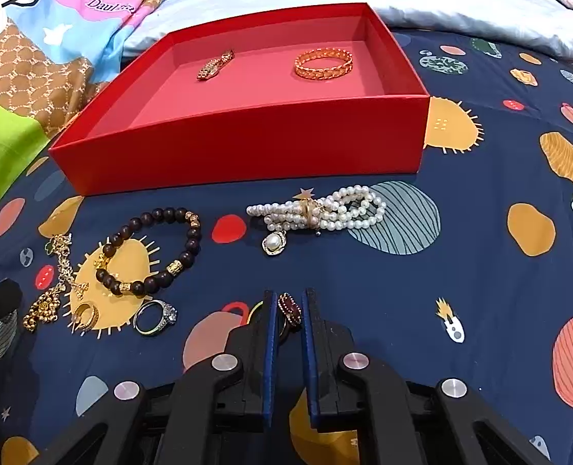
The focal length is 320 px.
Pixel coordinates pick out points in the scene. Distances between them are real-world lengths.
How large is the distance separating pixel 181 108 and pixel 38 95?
0.862 ft

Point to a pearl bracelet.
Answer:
[329,209]

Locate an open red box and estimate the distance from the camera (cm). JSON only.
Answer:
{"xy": [247, 145], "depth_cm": 16.4}

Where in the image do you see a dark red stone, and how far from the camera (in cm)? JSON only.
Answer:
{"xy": [289, 307], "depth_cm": 13.5}

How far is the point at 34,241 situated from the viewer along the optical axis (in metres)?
0.194

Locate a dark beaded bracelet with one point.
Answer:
(150,252)

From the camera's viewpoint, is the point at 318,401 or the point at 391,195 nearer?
the point at 318,401

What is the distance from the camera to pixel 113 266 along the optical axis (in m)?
0.168

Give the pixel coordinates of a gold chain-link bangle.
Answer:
(322, 63)

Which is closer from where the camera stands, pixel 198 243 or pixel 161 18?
pixel 198 243

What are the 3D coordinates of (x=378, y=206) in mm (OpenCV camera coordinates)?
(48, -14, 162)

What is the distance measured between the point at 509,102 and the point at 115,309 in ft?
1.085

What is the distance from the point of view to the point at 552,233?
0.132m

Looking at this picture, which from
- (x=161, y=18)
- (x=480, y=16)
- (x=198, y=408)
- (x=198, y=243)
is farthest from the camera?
(x=161, y=18)

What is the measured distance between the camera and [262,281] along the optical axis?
14.9 cm

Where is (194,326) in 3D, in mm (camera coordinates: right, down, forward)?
(-42, 44, 139)

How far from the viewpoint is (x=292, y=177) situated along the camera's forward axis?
18.3 centimetres

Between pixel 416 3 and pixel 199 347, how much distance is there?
0.445 m

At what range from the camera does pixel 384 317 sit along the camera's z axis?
5.01 inches

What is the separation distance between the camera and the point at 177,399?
65mm

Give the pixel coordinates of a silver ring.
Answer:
(155, 317)

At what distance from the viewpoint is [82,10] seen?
0.403 metres

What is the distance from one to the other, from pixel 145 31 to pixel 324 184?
0.450 metres
